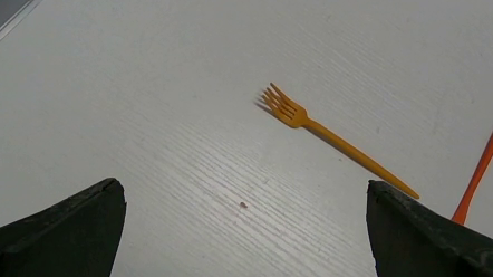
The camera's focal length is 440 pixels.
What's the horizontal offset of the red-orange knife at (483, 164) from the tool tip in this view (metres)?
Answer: The lateral shift required before the jaws line up with the red-orange knife at (483, 164) is 0.232m to the right.
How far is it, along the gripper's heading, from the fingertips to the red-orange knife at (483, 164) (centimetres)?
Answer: The fingertips would come level with the red-orange knife at (483, 164) after a forward move of 18.1cm.
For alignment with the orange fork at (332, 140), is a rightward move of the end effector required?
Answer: Yes
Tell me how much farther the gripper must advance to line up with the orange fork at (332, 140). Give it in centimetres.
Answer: In the gripper's forward direction, the gap from the tips to the orange fork at (332, 140) measures 17.9cm.
